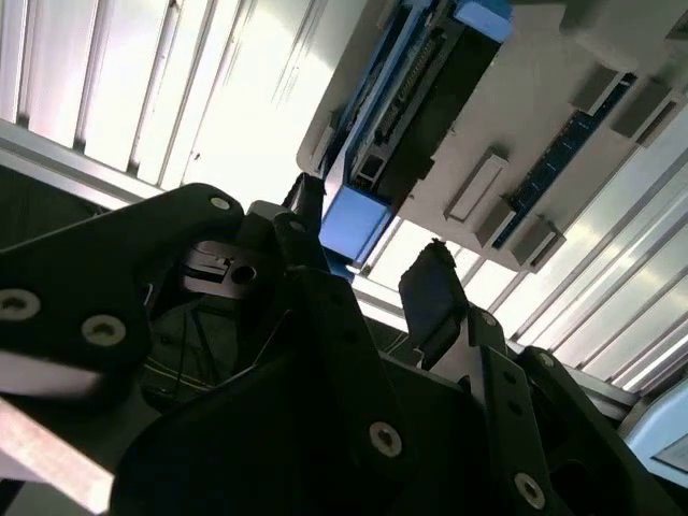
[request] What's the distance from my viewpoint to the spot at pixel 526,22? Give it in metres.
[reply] 0.257 m
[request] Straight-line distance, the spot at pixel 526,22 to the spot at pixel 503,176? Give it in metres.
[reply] 0.097 m
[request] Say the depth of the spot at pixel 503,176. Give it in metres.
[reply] 0.300 m
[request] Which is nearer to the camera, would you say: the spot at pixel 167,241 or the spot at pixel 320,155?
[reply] the spot at pixel 167,241
